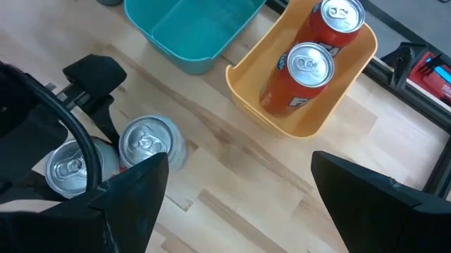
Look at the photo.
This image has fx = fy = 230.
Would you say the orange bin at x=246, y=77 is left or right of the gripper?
Right
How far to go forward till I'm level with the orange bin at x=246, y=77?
Roughly 11.2 in
